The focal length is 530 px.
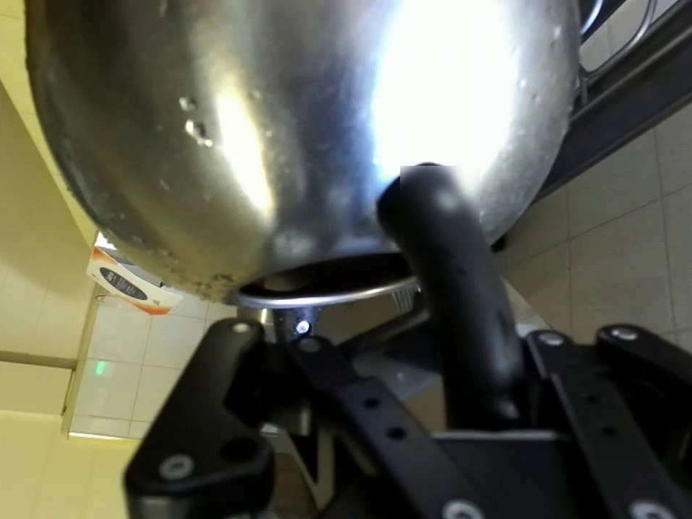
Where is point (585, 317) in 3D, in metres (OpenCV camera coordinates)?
(0.221, 0.054, 0.496)

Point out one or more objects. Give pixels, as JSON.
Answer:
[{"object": "uncovered silver kettle", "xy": [296, 145]}]

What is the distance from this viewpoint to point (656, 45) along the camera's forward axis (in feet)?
0.982

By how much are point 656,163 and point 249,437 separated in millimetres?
469

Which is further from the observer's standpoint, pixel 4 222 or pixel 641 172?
pixel 4 222

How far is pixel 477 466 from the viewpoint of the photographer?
0.082 m

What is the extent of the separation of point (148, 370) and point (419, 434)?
3.557 ft

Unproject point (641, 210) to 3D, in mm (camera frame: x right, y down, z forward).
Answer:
(251, -42, 459)

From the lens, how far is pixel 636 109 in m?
0.311

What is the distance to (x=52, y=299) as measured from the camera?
3.523 ft

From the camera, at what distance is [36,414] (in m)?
1.002

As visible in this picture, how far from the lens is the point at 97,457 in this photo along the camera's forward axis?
1015 mm

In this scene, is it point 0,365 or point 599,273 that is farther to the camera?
point 0,365

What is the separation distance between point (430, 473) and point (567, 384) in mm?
42

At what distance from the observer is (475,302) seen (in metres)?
0.111

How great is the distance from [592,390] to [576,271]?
1.496 ft

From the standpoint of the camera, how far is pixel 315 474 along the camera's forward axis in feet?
0.389

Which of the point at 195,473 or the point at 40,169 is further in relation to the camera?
the point at 40,169
